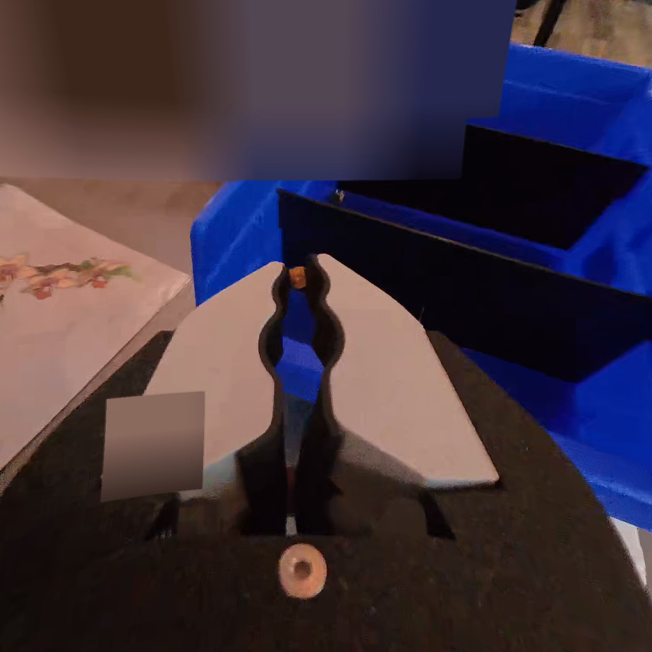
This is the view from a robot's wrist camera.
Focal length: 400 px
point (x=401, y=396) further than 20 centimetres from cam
no
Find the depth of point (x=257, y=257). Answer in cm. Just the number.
20.2
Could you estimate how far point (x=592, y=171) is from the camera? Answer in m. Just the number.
0.260
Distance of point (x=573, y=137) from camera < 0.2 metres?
no
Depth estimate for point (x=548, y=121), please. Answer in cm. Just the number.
32.5
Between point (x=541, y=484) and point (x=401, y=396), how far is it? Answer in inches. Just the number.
1.0
